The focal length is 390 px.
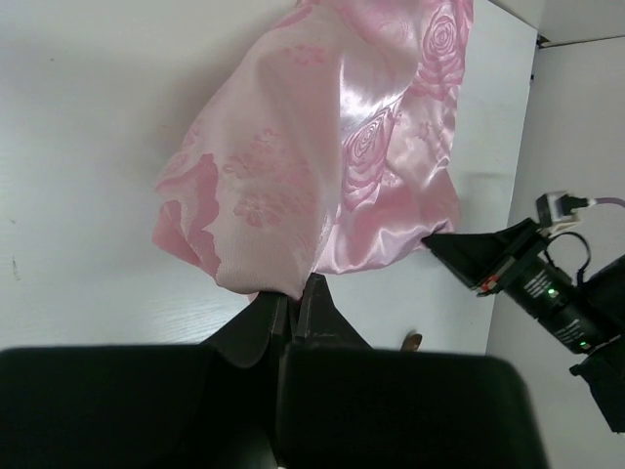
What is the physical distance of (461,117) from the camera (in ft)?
1.80

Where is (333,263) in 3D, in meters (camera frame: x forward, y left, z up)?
(0.407, -0.022, -0.027)

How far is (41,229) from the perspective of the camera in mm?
256

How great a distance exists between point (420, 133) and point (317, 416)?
0.47 metres

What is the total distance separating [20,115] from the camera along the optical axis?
23.8cm

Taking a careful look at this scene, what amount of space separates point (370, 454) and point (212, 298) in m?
0.33

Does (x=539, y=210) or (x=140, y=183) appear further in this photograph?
(x=539, y=210)

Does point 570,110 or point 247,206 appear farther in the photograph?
point 570,110

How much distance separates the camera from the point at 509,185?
687mm

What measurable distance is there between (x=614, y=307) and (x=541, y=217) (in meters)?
0.13

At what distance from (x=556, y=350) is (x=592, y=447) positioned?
0.18 meters

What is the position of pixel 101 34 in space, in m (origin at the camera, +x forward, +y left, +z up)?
(0.254, 0.142, 0.136)

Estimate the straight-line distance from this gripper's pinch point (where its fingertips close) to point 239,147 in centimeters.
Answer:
6.8

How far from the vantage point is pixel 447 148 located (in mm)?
497

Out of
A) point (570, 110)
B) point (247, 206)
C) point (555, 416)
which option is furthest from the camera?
point (555, 416)

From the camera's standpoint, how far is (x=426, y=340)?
2.008ft

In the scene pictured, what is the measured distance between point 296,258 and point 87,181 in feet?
0.68

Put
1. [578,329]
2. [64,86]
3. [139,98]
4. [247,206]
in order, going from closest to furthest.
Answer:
[247,206], [64,86], [139,98], [578,329]

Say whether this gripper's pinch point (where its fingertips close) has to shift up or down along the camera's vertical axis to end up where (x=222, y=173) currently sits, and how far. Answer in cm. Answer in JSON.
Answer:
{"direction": "up", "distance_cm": 4.4}

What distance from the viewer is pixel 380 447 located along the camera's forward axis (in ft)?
0.10

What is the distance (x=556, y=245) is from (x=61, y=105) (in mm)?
779

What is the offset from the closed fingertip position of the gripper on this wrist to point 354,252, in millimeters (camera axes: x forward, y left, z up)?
(266, -52, 1)

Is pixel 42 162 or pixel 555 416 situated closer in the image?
pixel 42 162

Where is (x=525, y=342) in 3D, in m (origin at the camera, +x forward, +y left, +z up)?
(0.764, -0.429, -0.210)

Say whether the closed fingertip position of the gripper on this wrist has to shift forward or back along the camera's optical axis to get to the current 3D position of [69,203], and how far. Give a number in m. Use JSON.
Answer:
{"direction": "forward", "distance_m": 0.113}

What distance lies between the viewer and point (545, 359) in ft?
2.42

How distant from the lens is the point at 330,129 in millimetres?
190
